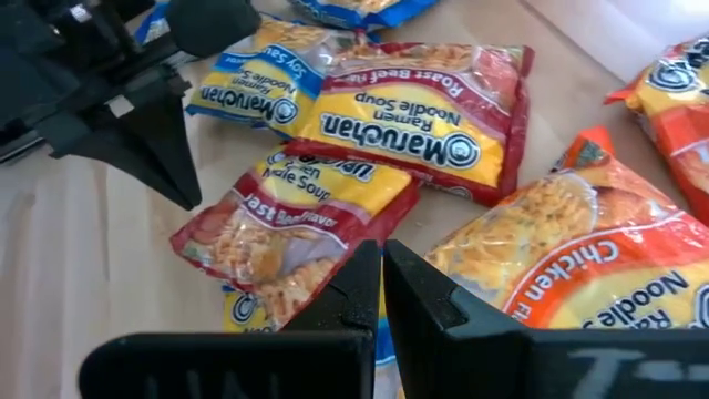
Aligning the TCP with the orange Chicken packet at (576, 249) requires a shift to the right.
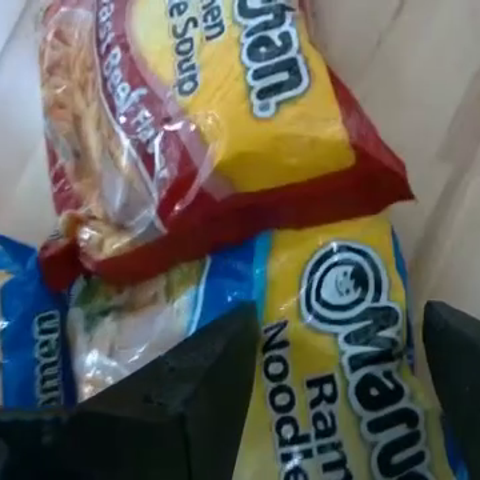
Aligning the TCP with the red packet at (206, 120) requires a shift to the left.
